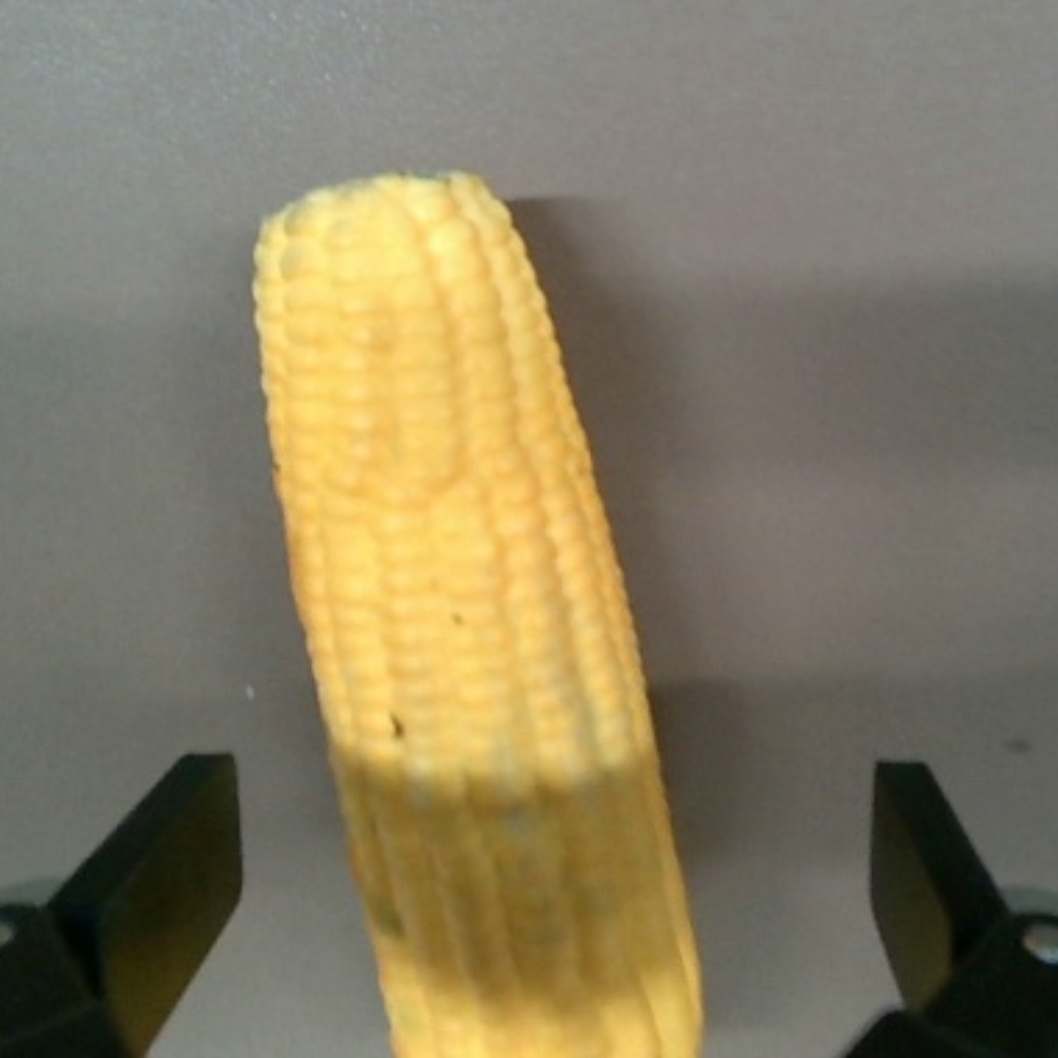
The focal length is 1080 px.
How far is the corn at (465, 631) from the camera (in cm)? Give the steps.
True size ~ 4.4 cm
Edges: (311, 664), (625, 598)
Size in the image = sqrt((625 - 311)**2 + (664 - 598)**2) = 321 px
Depth = focal length * true size / size in the image = 1080 * 4.4 / 321 = 14.8 cm
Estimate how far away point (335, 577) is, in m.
0.142
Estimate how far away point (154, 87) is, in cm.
17.4
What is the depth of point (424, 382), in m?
0.137
